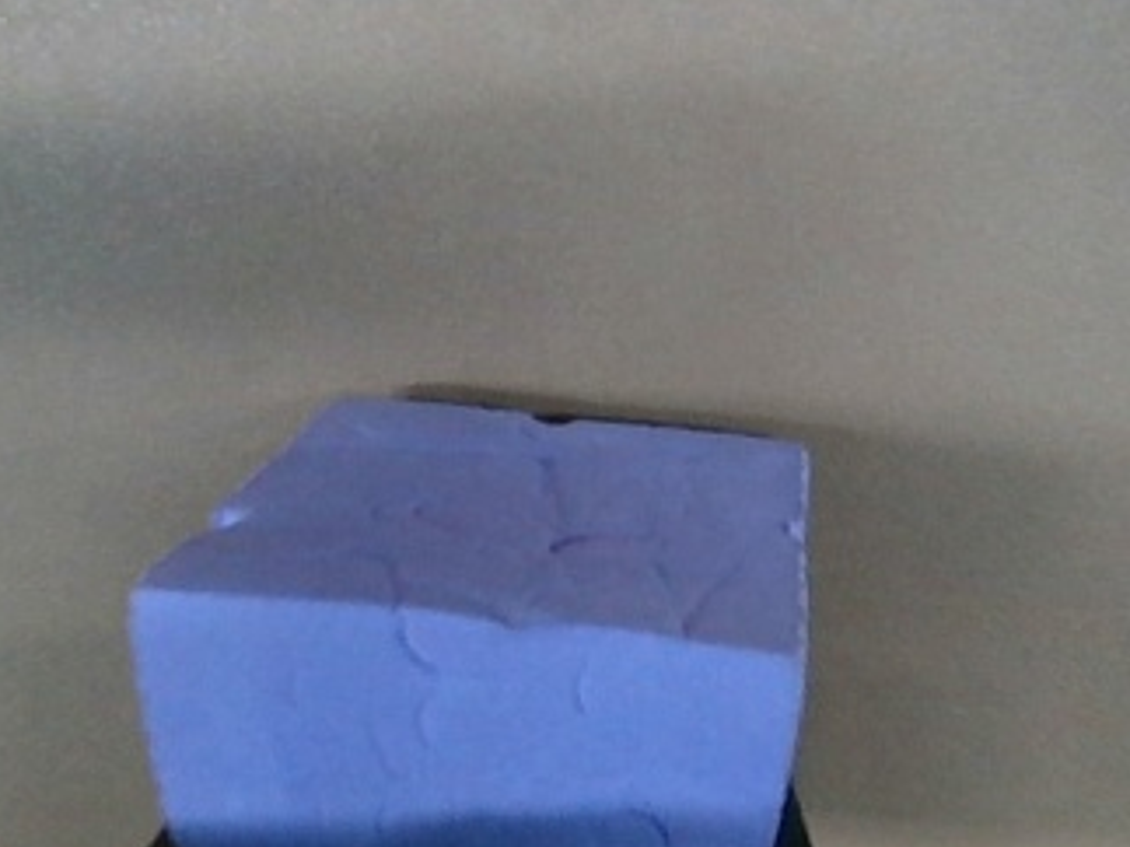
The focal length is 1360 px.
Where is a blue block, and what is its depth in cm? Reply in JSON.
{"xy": [474, 663], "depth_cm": 11.8}
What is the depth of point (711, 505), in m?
0.14
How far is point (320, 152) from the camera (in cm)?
17.3
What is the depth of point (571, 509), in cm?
14.3
